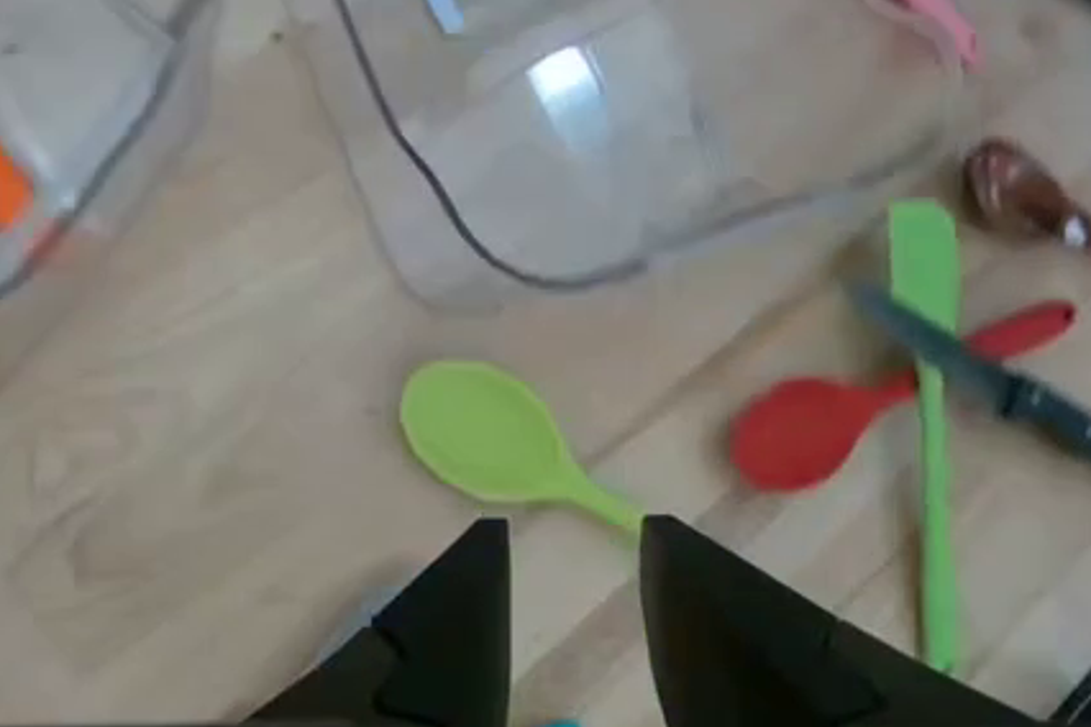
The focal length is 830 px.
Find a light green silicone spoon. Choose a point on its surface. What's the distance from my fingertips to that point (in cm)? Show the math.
Where the fingertips would meet: at (567, 545), depth ~ 11.0 cm
Light green silicone spoon: at (480, 428), depth ~ 28.5 cm
Ahead = object depth - fingertip depth = 28.5 - 11.0 = 17.5 cm
Right of the fingertips ~ -1.4 cm
Down from the fingertips ~ -0.9 cm
Straight-line distance = sqrt(ahead**2 + right**2 + down**2) = sqrt(17.5**2 + (-1.4)**2 + (-0.9)**2) = 17.6 cm
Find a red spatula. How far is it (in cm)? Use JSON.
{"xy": [800, 428], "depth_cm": 32.4}
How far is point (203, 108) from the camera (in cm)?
27.8
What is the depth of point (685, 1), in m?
0.337
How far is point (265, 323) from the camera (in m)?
0.279
